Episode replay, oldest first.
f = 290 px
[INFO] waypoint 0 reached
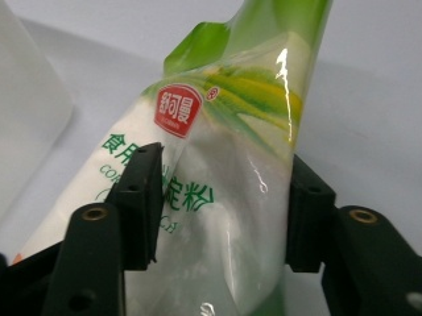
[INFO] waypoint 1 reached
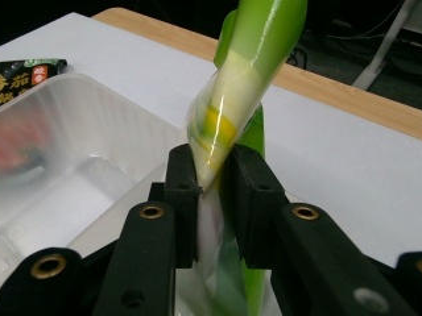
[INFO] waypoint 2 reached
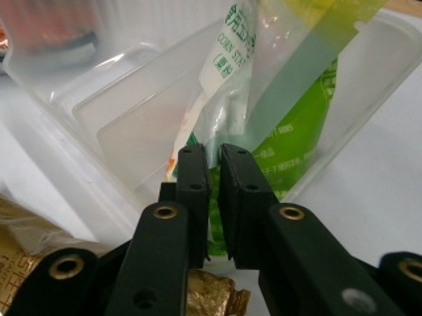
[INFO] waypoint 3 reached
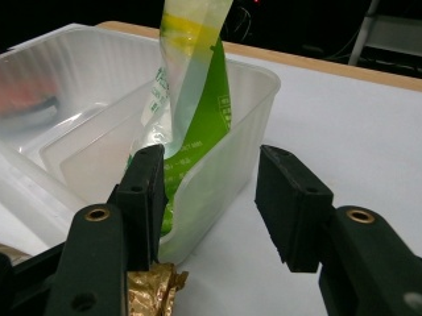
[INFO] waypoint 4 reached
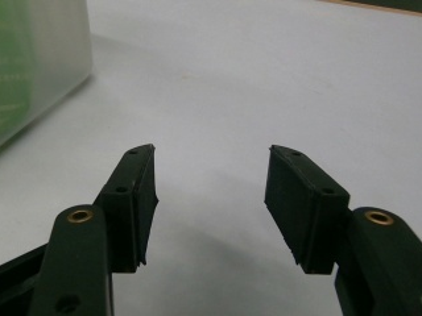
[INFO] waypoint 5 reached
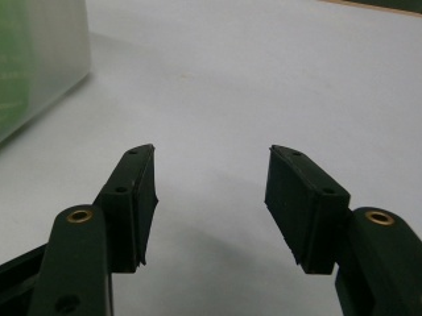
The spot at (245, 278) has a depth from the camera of 116 mm.
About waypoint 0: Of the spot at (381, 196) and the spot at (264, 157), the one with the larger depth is the spot at (381, 196).
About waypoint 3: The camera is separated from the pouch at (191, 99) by 141 mm.
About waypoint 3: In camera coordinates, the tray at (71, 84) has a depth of 307 mm.
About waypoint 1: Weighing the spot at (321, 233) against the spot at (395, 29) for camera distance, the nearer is the spot at (321, 233).
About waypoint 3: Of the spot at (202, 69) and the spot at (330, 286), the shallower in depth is the spot at (330, 286).
